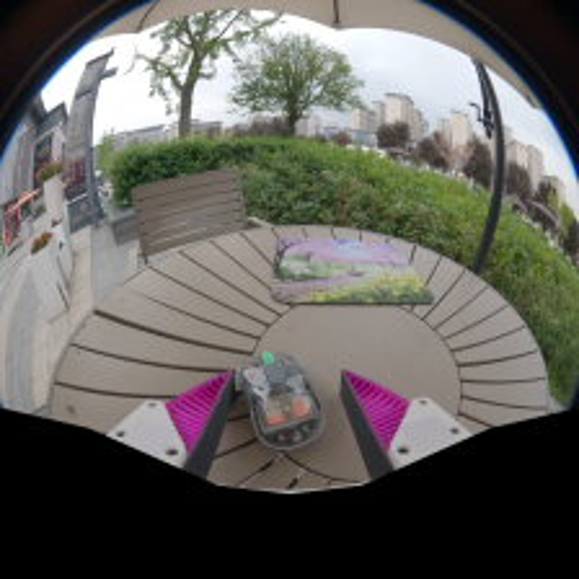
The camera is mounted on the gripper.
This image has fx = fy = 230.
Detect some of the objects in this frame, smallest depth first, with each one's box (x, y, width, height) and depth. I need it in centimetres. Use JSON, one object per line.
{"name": "colorful landscape placemat", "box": [271, 238, 163, 67], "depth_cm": 38.3}
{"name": "brown slatted chair", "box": [132, 168, 134, 96], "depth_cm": 80.5}

